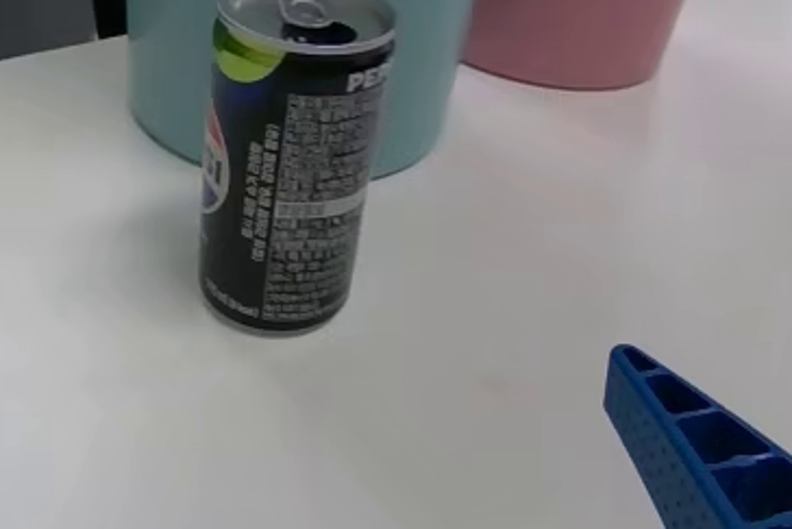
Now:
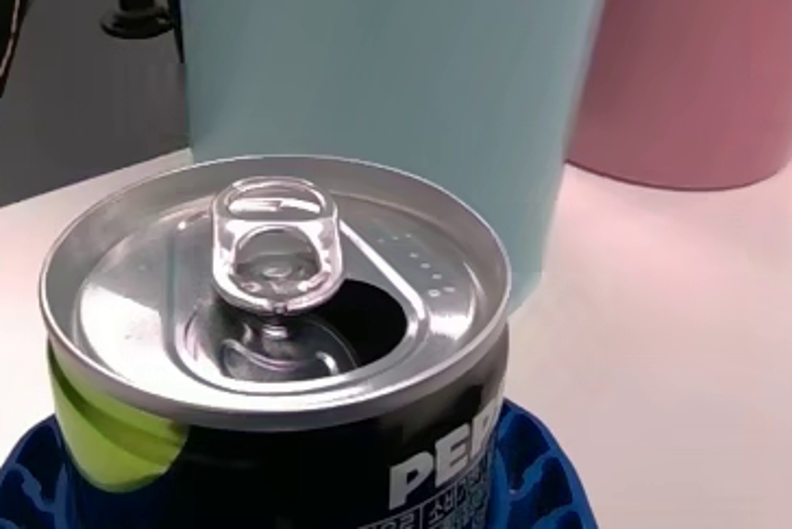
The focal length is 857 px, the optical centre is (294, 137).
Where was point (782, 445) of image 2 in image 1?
[637, 263]
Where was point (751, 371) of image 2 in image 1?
[615, 215]
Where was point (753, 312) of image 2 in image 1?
[619, 176]
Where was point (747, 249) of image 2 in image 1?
[616, 133]
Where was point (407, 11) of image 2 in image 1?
out of view
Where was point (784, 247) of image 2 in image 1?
[646, 132]
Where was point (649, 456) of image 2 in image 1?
[528, 268]
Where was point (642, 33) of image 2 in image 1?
out of view
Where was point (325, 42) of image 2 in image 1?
out of view
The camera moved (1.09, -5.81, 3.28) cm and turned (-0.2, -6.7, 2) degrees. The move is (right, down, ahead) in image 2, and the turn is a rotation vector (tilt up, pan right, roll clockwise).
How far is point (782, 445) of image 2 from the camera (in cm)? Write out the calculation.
Match in image 1: (637, 263)
Lens distortion: small
Corrected for the turn = (637, 263) rotated by (0.2, 6.7, -2) degrees = (764, 252)
Disparity in y = 252 - 445 = -193 px
Pixels from centre = 252 - 137 = 115 px
Depth = (focal length * move down - pixels from centre * move ahead) / disparity = (857 * (-5.81) - 115 * 3.28) / (-193) = (-4979.17 - 377.2) / (-193) = -5356.37 / (-193) = 27.8 cm
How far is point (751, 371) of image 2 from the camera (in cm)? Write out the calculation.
Match in image 1: (615, 215)
Lens distortion: small
Corrected for the turn = (615, 215) rotated by (0.2, 6.7, -2) degrees = (738, 202)
Disparity in y = 202 - 371 = -169 px
Pixels from centre = 202 - 137 = 65 px
Depth = (focal length * move down - pixels from centre * move ahead) / disparity = (857 * (-5.81) - 65 * 3.28) / (-169) = (-4979.17 - 213.2) / (-169) = -5192.37 / (-169) = 30.7 cm
